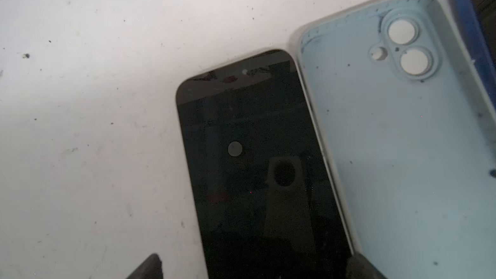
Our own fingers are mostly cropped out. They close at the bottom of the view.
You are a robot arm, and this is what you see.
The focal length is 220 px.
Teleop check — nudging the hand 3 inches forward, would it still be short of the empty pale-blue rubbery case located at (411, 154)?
Nope.
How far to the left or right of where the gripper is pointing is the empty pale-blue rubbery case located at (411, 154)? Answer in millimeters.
Looks like 81 millimeters right.
